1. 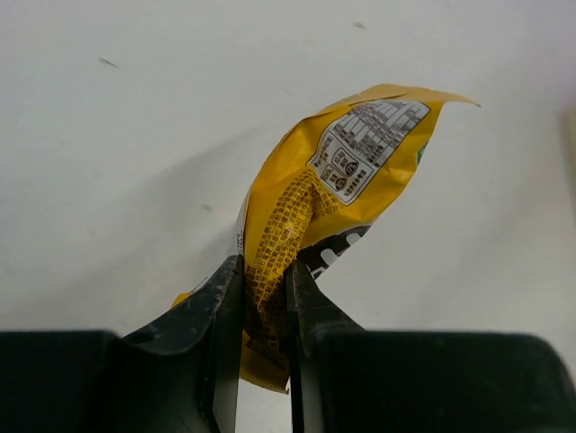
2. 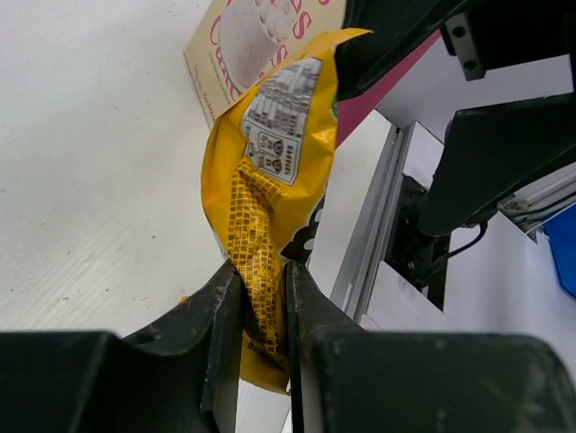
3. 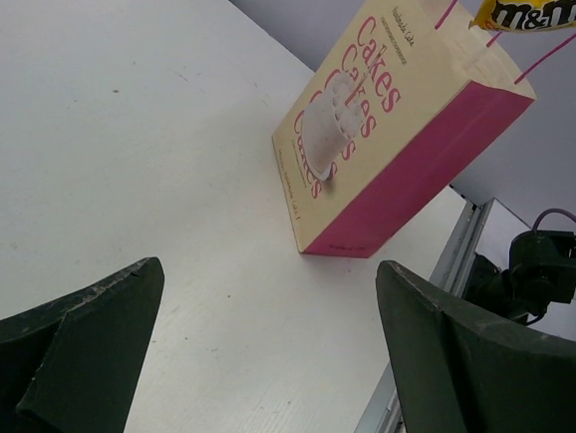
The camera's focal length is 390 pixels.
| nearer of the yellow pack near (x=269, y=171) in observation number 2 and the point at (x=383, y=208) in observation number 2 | yellow pack near (x=269, y=171) in observation number 2 |
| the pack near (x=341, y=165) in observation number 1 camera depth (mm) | 135 |
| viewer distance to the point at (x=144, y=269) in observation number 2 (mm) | 328 |
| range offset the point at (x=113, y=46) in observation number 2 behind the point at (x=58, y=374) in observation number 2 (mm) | 414 |
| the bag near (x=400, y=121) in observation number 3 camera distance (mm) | 354 |
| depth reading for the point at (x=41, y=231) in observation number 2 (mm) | 299 |
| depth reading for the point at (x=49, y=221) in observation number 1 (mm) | 211 |
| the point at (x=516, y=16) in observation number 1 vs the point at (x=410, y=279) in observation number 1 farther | point at (x=516, y=16) in observation number 1 |
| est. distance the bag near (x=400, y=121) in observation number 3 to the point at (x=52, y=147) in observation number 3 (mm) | 363 |
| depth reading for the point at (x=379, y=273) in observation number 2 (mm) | 483 |
